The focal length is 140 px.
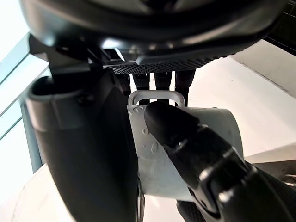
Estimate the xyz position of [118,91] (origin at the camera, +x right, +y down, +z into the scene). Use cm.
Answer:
(-1.4, -0.9, 6.2)

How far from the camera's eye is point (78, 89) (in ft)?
0.149

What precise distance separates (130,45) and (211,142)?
0.051m

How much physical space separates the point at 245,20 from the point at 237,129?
0.068 m

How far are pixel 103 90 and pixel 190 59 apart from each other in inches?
1.69

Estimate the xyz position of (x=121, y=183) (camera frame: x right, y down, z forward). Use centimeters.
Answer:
(-1.3, 3.1, 6.1)

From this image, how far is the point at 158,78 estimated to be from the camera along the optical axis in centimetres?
13.7

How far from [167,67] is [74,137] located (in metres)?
0.066

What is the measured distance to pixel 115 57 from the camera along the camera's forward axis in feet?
0.238

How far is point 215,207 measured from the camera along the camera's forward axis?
0.180 ft

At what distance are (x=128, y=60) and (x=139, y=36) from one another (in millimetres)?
23

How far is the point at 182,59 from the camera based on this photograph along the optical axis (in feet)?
0.202

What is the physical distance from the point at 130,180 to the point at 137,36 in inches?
2.44

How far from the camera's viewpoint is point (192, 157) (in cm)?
6.1

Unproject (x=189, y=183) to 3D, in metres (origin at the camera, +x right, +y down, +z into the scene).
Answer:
(0.017, 0.032, 0.063)

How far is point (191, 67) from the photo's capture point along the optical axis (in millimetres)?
88

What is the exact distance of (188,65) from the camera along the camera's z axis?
84mm

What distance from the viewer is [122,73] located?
0.328 ft
